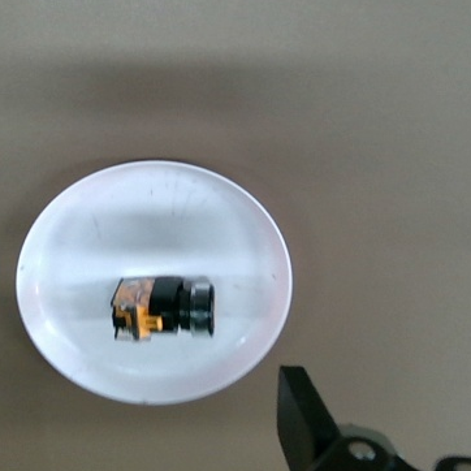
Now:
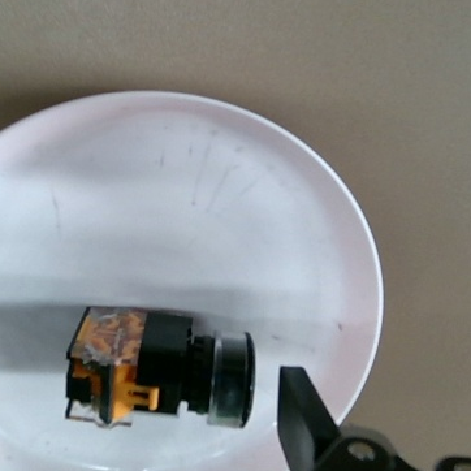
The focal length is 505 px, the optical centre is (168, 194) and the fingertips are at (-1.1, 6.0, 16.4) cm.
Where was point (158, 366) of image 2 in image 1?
[160, 306]
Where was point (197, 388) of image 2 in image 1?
[182, 315]
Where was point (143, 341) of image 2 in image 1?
[152, 294]
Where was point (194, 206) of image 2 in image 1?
[174, 215]
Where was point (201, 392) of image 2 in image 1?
[184, 317]
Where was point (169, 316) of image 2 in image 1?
[167, 279]
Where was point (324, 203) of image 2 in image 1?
[249, 207]
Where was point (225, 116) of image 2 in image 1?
[182, 167]
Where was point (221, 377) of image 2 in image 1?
[195, 309]
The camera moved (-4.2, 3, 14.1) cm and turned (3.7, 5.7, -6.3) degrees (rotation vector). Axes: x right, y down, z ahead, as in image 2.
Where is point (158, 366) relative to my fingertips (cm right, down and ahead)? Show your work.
In image 1: (160, 306)
Lens distortion: small
Without the rotation = (160, 306) rotated by (-3.7, -5.7, 6.3) degrees = (95, 337)
Disparity in x = 95 − 158 = -63 px
Pixels from centre = 95 − 168 = -73 px
Depth = (focal length × move right − pixels from centre × move ahead) / disparity = (505 × (-4.2) − (-73) × 14.1) / (-63) = (-2121 − (-1029.3)) / (-63) = -1091.7 / (-63) = 17.3 cm
Right of the camera = (x − centre x) × depth / focal length = (158 − 168) × 17.3 / 505 = -0.3 cm
Down from the camera = (y − centre y) × depth / focal length = (366 − 194) × 17.3 / 505 = 5.9 cm
From the fingertips = (right, down, depth) − fingertips = (-0.3, 5.9, 17.3) − (-1.1, 6.0, 16.4) = (0.8, -0.1, 0.9) cm
Between the fingers? maybe
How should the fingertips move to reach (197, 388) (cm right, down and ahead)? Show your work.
In image 1: (182, 315)
Lens distortion: small
Without the rotation = (182, 315) rotated by (-3.7, -5.7, 6.3) degrees = (116, 349)
Disparity in x = 116 − 197 = -81 px
Pixels from centre = 116 − 168 = -52 px
Depth = (focal length × move right − pixels from centre × move ahead) / disparity = (505 × (-4.2) − (-52) × 14.1) / (-81) = (-2121 − (-733.2)) / (-81) = -1387.8 / (-81) = 17.1 cm
Right of the camera = (x − centre x) × depth / focal length = (197 − 168) × 17.1 / 505 = 1.0 cm
Down from the camera = (y − centre y) × depth / focal length = (388 − 194) × 17.1 / 505 = 6.6 cm
From the fingertips = (right, down, depth) − fingertips = (1.0, 6.6, 17.1) − (-1.1, 6.0, 16.4) = (2.1, 0.6, 0.7) cm
Between the fingers? maybe
